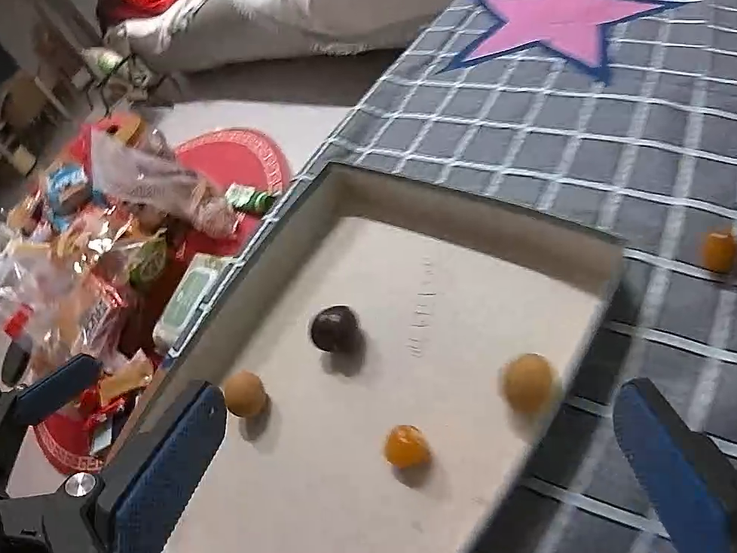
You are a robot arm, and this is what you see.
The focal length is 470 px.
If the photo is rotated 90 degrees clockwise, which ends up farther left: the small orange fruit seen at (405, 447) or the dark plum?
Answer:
the small orange fruit
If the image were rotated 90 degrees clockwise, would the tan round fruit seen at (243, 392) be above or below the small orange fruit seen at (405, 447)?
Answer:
above
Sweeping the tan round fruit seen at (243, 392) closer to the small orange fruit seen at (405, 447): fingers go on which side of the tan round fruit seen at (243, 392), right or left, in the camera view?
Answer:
left
